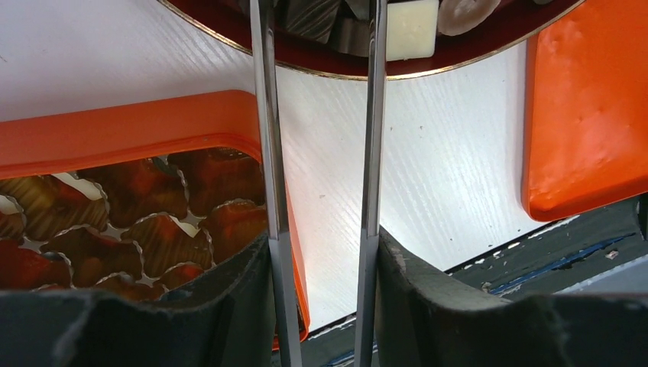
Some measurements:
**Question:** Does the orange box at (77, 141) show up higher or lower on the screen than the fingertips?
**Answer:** The orange box at (77, 141) is higher in the shot.

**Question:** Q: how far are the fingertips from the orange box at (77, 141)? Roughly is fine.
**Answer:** Estimated at 0.13 m.

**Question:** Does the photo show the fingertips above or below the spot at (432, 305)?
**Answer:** In the photo, the fingertips are above the spot at (432, 305).

